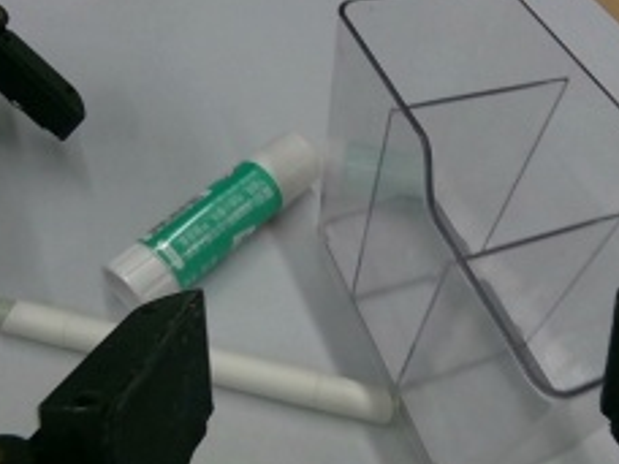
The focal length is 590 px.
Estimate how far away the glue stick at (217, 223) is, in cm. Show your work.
Real size: about 2.3 cm
Opposite edges: (196, 198), (236, 247)
Apparent size = sqrt((236 - 196)^2 + (247 - 198)^2) = 63 px
Distance from the camera = focal length * real size / apparent size = 590 * 2.3 / 63 = 21.5 cm
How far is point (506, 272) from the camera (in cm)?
24.9
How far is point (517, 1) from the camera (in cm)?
18.9
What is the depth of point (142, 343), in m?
0.08
